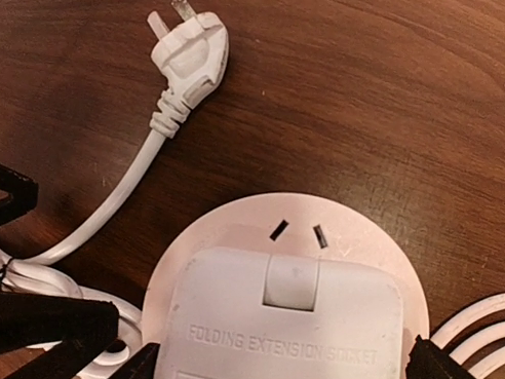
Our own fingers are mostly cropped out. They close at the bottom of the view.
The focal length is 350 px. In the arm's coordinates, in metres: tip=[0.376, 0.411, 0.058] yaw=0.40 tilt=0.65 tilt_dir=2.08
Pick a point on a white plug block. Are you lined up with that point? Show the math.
White plug block: at (278, 335)
Spot straight below the gripper: (288, 365)
Offset right in the image ≈ -0.002 m
Offset up in the image ≈ 0.012 m
Image right, in the arm's axes = (cos(yaw), sin(yaw)) = (cos(0.40), sin(0.40)) = (0.921, 0.389)
Image up, in the arm's axes = (-sin(yaw), cos(yaw)) = (-0.389, 0.921)
Move = offset right * image right + offset up * image up = -0.002 * (0.921, 0.389) + 0.012 * (-0.389, 0.921) = (-0.007, 0.010) m
Goal = tip + move = (0.376, 0.411) + (-0.007, 0.010) = (0.369, 0.421) m
Distance to move = sqrt((-0.007)^2 + 0.010^2) = 0.012 m
Lined up (within 0.02 m)? 0.012 < 0.02, so yes
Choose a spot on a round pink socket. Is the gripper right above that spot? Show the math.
Round pink socket: at (360, 232)
Spot straight below the gripper: (288, 365)
Offset right in the image ≈ 0.023 m
Offset up in the image ≈ 0.040 m
Image right, in the arm's axes = (cos(yaw), sin(yaw)) = (cos(0.40), sin(0.40)) = (0.921, 0.389)
Image up, in the arm's axes = (-sin(yaw), cos(yaw)) = (-0.389, 0.921)
Move = offset right * image right + offset up * image up = 0.023 * (0.921, 0.389) + 0.040 * (-0.389, 0.921) = (0.006, 0.046) m
Goal = tip + move = (0.376, 0.411) + (0.006, 0.046) = (0.382, 0.457) m
Distance to move = sqrt(0.006^2 + 0.046^2) = 0.046 m
Lined up (within 0.02 m)? 0.046 >= 0.02, so no
